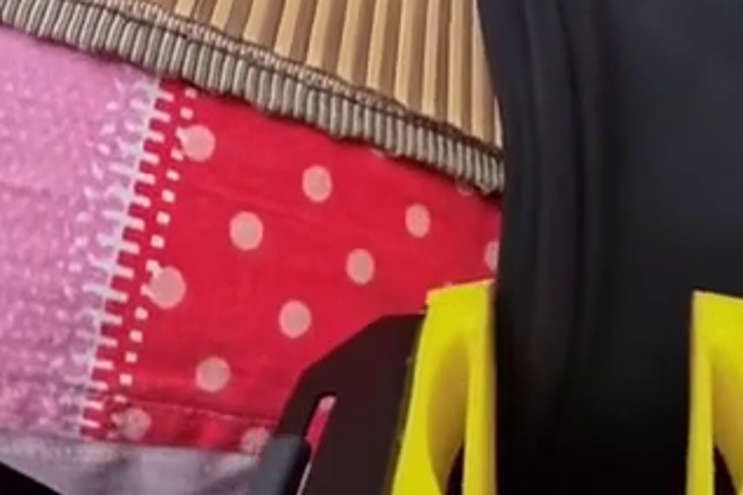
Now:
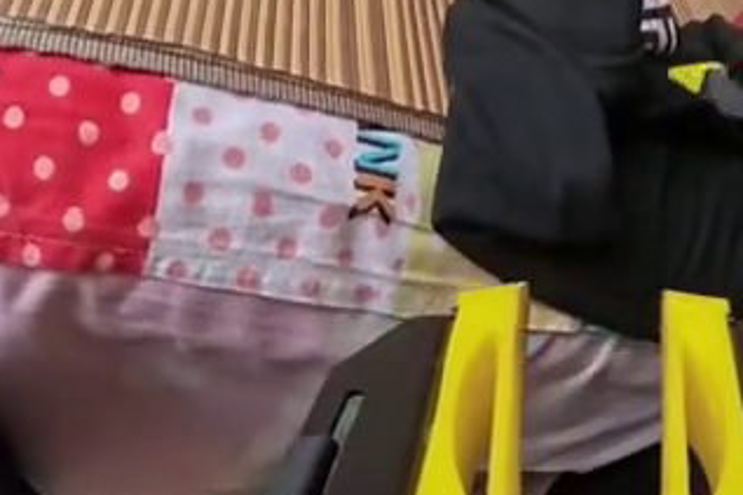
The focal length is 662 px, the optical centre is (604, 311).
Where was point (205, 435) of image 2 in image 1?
out of view
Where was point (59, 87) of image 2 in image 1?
[421, 214]
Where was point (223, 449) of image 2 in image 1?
out of view
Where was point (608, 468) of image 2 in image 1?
out of view
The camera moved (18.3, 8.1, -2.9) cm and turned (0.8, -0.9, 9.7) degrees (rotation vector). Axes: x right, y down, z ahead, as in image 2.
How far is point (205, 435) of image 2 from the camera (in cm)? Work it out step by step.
Match in image 1: out of view, so can't triangulate
Estimated depth ≈ 40.7 cm
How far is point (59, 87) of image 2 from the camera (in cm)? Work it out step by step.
Match in image 1: (421, 214)
Lens distortion: too large to triangulate
Estimated depth ≈ 22.2 cm
